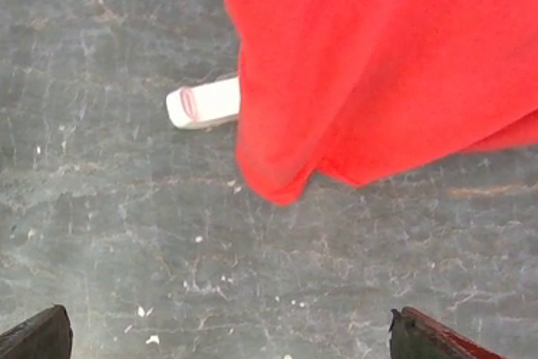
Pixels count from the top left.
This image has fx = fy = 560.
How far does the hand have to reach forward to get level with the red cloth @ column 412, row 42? 0.168 metres
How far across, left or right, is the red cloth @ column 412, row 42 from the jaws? right 0.087 metres
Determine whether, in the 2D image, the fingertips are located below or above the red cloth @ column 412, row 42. below
